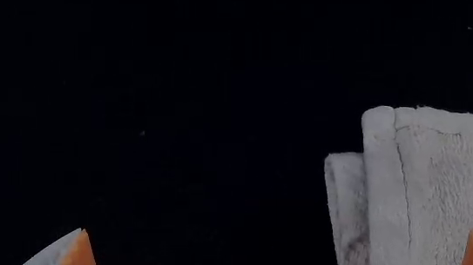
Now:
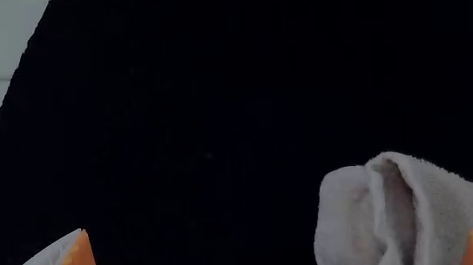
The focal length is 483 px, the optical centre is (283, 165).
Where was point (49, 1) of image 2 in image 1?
out of view
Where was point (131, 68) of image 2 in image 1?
[49, 57]
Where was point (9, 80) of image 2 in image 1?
out of view
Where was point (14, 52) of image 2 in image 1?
out of view
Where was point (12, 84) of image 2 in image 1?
out of view
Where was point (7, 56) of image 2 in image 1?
out of view
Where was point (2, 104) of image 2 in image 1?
out of view
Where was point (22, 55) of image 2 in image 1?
out of view
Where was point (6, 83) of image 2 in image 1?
out of view
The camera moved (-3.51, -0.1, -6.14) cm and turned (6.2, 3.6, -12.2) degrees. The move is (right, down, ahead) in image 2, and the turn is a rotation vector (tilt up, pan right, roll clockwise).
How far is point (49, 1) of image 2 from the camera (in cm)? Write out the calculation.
In image 1: out of view, so can't triangulate
Depth ≈ 32.2 cm
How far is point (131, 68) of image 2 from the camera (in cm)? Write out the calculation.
In image 1: (49, 57)
Lens distortion: too large to triangulate
Depth ≈ 29.7 cm
